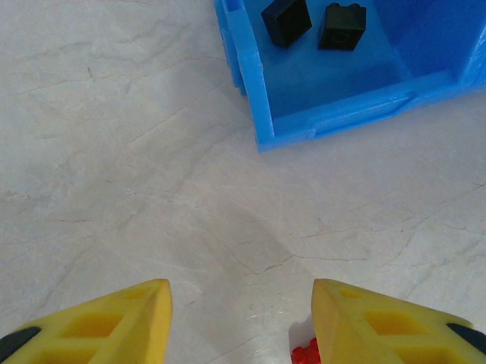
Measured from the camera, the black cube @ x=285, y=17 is 239 millimetres away.
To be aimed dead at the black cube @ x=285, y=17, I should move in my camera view up.
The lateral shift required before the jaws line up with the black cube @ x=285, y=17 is 38 millimetres to the right.
